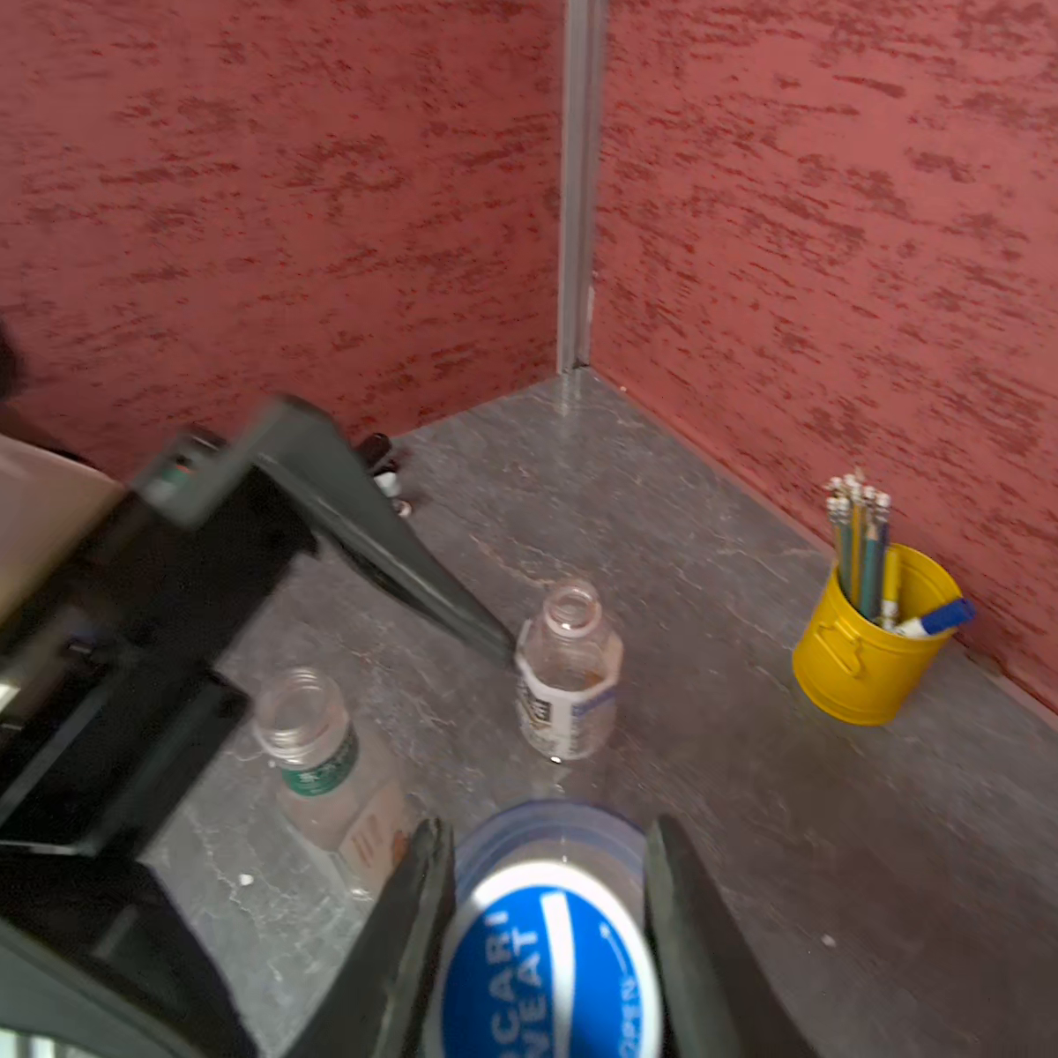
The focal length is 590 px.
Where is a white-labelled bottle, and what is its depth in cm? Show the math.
Position in the image: (567, 681)
Endpoints: (517, 671), (621, 671)
Span in pixels = 621 − 517 = 104 px
Real span ≈ 5.9 cm
Depth = focal length × real span / span in pixels = 590 × 5.9 / 104 = 33.5 cm
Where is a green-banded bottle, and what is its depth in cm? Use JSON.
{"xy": [316, 750], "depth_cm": 28.7}
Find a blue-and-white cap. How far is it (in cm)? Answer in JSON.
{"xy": [549, 962], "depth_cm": 7.9}
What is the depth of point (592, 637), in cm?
32.6
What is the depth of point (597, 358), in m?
0.924
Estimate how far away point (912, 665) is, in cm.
44.7
